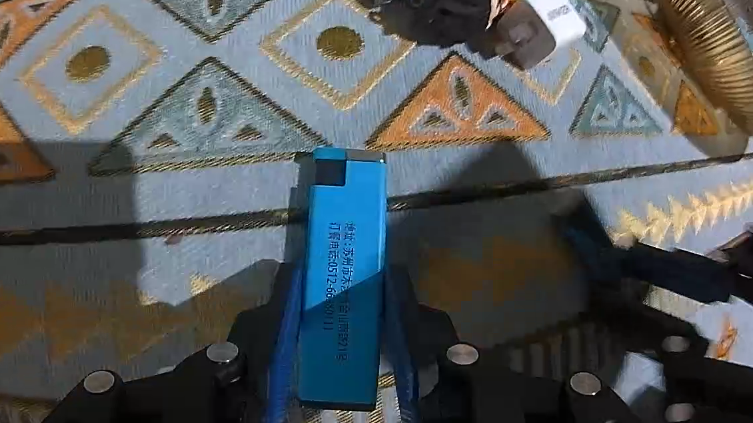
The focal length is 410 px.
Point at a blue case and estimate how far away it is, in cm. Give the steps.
Position in the image: (345, 217)
Opposite edges: (304, 275), (382, 281)
Span in the image = sqrt((382 - 304)^2 + (281 - 275)^2) = 78 px
True span ≈ 2.2 cm
Distance from the camera = focal length * true span / span in the image = 410 * 2.2 / 78 = 11.6 cm
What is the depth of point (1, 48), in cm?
12.5
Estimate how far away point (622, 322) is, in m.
0.119
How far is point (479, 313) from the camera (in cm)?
13.6
